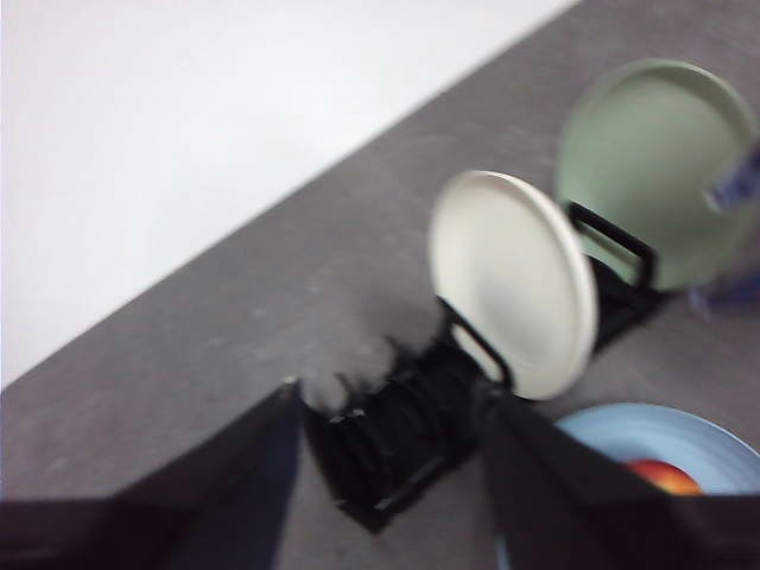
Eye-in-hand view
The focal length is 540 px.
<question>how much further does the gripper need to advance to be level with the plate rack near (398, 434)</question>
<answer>12.3 inches.</answer>
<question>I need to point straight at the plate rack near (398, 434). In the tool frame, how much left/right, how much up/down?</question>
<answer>0.3 inches right and 9.3 inches down.</answer>
